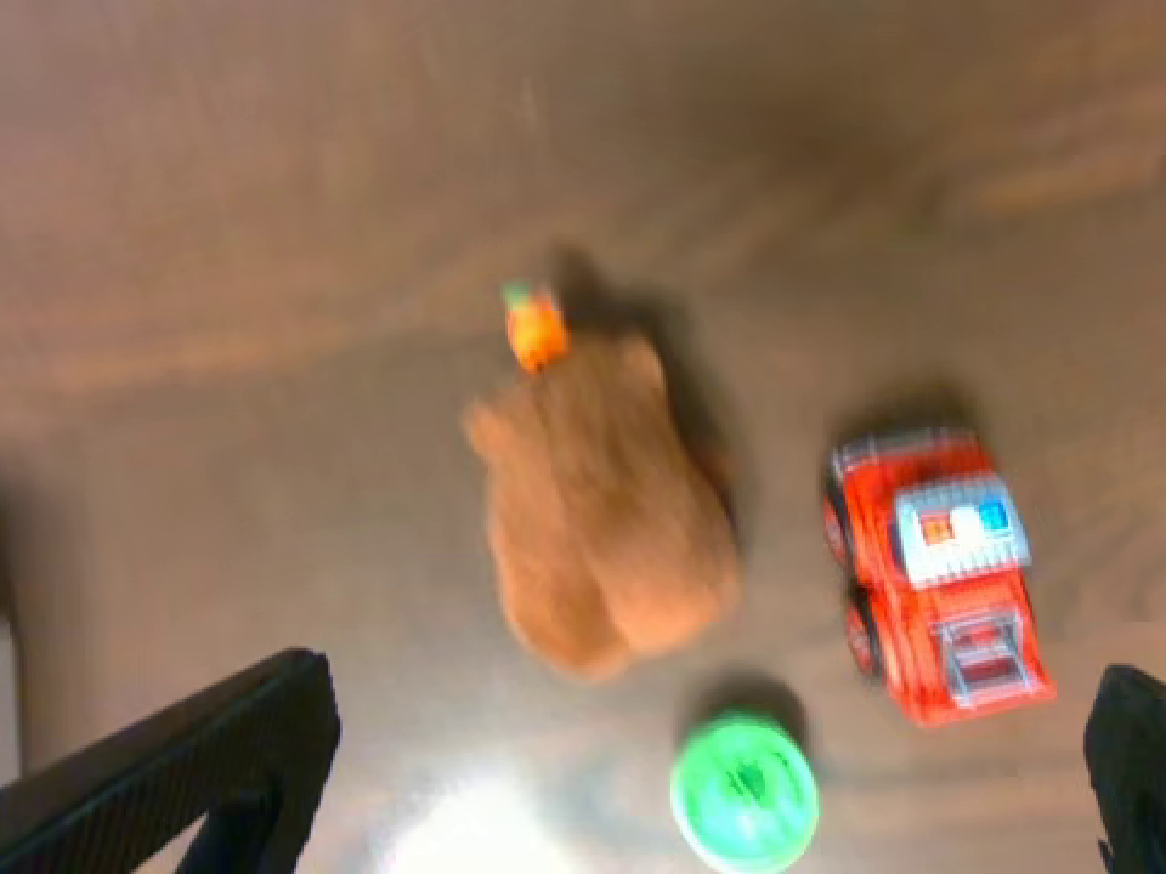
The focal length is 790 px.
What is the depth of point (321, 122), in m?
0.33
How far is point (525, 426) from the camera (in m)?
0.25
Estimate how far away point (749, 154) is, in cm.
33.1
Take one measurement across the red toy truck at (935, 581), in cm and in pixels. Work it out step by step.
Real size ~ 10.2 cm
Opposite edges: (905, 432), (963, 718)
Size in pixels = sqrt((963 - 905)**2 + (718 - 432)**2) = 292 px
